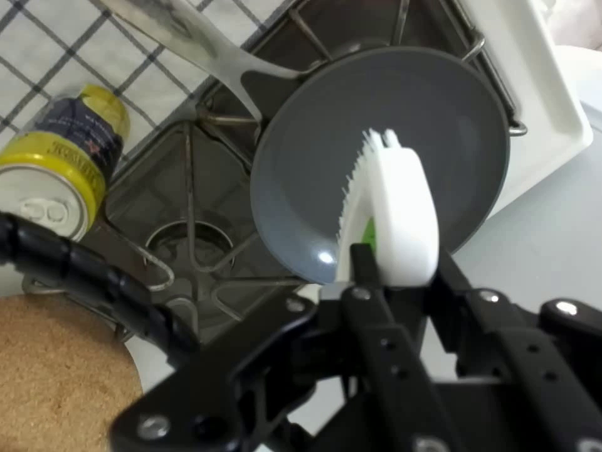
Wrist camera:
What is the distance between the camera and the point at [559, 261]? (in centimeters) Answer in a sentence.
The point at [559, 261] sits 47 centimeters from the camera.
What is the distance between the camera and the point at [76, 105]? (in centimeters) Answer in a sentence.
The point at [76, 105] sits 30 centimeters from the camera.
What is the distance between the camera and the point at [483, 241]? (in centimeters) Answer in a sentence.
The point at [483, 241] sits 51 centimeters from the camera.
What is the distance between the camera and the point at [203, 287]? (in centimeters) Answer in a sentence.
The point at [203, 287] sits 45 centimeters from the camera.
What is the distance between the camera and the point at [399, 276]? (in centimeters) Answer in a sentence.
The point at [399, 276] sits 15 centimeters from the camera.
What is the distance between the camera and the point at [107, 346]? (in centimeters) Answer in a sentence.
The point at [107, 346] sits 46 centimeters from the camera.
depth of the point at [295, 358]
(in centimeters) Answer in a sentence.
Seen from the camera, the point at [295, 358] lies at a depth of 12 centimeters.
